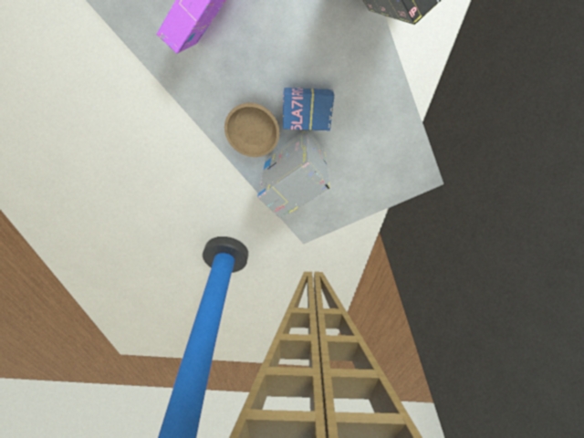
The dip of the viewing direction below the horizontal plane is 49 deg.
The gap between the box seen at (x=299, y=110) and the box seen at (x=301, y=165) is 0.6 cm.
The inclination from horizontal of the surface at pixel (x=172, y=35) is 0 deg.
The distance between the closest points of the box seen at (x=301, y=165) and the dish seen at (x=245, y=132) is 1.0 cm.
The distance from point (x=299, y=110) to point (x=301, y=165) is 7.9 cm.
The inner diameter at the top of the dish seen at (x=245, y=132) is 6.6 cm.
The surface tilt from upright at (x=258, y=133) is 90 deg.
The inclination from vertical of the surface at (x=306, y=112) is 90 deg.
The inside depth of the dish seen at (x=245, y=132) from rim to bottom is 1.7 cm.
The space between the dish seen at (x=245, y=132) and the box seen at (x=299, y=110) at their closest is 0.6 cm.
